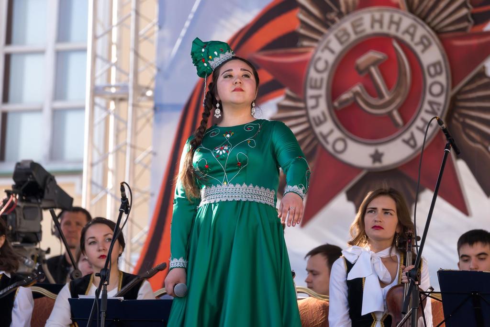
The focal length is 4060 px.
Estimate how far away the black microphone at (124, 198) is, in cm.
1680.0
